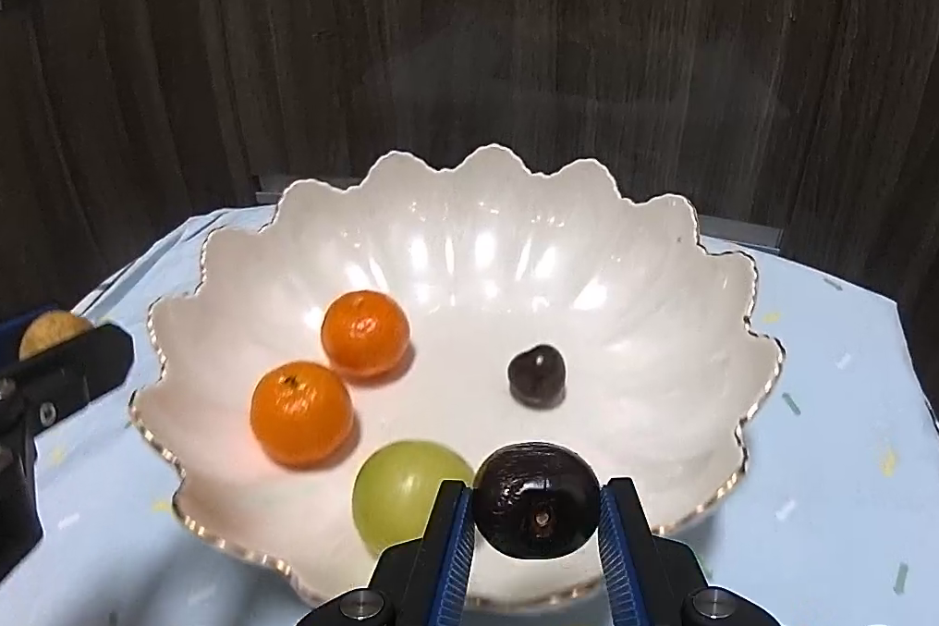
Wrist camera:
Operator: If a ripple spread out evenly in all directions from the camera, which object would it pass second, the dark fruit seen at (533, 505) or the green fruit seen at (395, 488)?
Robot: the green fruit
Operator: Suppose someone stood far beyond both objects, looking straight back toward the camera. Which would be farther from them, the dark fruit seen at (533, 505) or the green fruit seen at (395, 488)?
Robot: the dark fruit
